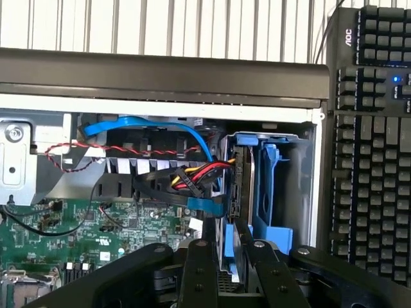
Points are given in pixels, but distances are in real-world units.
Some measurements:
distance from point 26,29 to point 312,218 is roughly 17.4 inches
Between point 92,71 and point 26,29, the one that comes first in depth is point 92,71.
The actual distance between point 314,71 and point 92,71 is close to 6.6 inches.
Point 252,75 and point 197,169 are 3.3 inches apart.
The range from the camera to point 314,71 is 7.6 inches.
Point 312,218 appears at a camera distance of 7.7 inches.
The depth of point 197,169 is 6.8 inches.
